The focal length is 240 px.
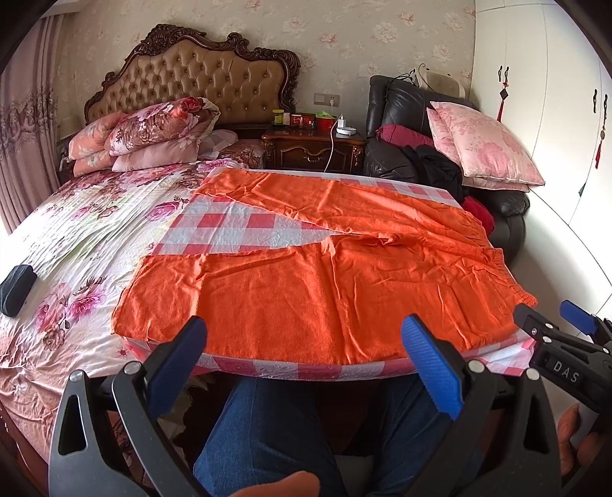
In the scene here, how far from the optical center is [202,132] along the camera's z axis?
1.21 meters

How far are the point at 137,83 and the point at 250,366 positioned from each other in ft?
7.17

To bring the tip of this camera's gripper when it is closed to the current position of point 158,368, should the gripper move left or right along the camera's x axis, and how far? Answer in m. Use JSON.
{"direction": "left", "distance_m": 0.055}

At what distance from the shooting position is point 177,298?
0.33 m

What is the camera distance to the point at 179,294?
33.4 centimetres

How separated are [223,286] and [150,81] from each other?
1955 millimetres

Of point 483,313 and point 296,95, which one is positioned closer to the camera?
point 483,313

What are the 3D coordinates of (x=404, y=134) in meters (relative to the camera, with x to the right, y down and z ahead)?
(0.524, -0.615, 1.047)

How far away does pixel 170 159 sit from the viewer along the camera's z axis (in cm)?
109.2

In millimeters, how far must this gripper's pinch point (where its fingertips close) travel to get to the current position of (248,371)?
202

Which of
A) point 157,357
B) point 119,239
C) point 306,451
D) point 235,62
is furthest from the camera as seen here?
point 235,62

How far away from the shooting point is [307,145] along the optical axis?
1.21 metres

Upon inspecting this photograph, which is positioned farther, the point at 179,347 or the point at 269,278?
the point at 269,278

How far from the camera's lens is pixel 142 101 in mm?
1281

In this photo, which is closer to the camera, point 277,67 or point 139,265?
point 139,265

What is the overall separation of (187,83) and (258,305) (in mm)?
1784

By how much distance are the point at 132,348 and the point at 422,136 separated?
1426 mm

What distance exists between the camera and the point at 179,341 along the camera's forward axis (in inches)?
3.37

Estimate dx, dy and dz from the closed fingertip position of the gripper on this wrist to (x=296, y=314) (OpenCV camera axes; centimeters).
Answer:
(-1.2, 5.3, 19.4)

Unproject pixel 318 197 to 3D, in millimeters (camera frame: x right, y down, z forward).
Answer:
(35, -137, 580)

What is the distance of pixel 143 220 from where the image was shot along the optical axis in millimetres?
698

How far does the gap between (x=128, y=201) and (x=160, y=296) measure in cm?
79.3

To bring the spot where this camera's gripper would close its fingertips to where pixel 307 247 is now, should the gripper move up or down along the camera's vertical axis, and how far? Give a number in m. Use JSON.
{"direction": "up", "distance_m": 0.043}

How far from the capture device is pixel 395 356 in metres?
0.28

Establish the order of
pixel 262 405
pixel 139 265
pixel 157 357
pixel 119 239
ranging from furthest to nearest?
pixel 119 239, pixel 139 265, pixel 262 405, pixel 157 357

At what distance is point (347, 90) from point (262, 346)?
1669 mm

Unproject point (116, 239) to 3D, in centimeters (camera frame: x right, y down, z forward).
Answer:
(-63.8, -4.3, 61.1)
